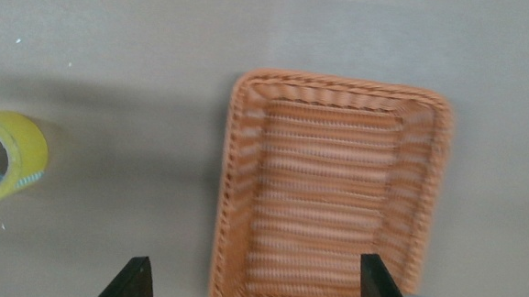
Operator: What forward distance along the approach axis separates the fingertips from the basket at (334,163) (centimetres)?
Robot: 29.1 centimetres.
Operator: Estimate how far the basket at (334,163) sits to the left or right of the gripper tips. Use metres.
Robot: 0.083 metres right.
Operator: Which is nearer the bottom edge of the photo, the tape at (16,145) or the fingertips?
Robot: The fingertips.
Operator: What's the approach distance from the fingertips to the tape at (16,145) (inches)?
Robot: 10.1 inches.
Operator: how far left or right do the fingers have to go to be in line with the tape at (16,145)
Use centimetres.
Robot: 29.8 centimetres left.
